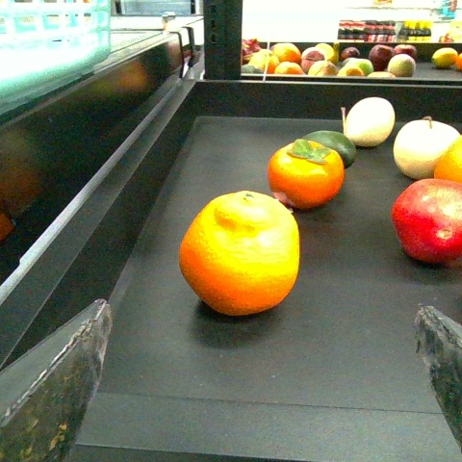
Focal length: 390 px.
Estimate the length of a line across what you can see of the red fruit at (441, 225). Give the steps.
Physical size: about 8.0 cm
Endpoints: (424, 179), (454, 258)
Size in pixels = sqrt((454 - 424)^2 + (258 - 179)^2) = 85 px
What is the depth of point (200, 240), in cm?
28.1
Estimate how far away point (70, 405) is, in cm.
8.0
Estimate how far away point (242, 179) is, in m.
0.549
